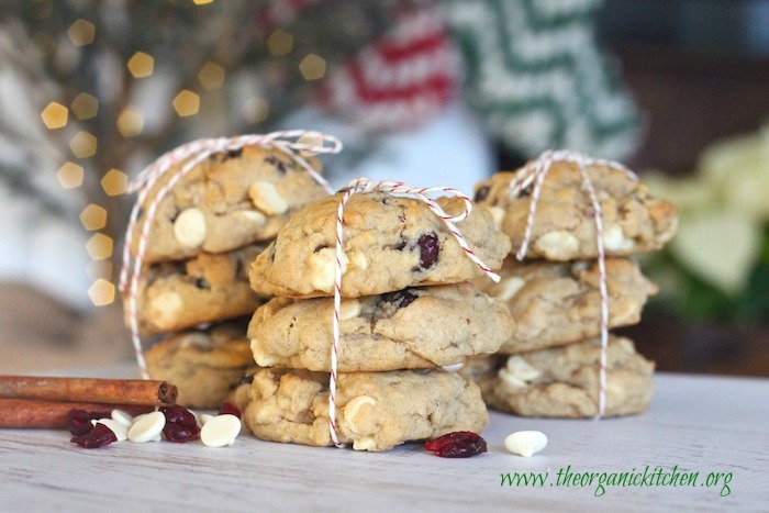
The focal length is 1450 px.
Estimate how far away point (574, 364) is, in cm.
45.9
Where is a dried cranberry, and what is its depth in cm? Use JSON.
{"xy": [457, 445], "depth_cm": 38.6}
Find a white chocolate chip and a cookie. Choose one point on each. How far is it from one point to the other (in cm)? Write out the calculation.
White chocolate chip: at (557, 245), depth ≈ 44.7 cm
Cookie: at (380, 331), depth ≈ 39.1 cm
Gap across the image ≈ 5.9 cm
Depth gap = 44.7 - 39.1 = 5.6 cm
Total distance = sqrt(gap across the image^2 + depth gap^2) = sqrt(5.9^2 + 5.6^2) = 8.1 cm
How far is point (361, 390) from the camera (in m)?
0.391
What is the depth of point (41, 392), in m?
0.429
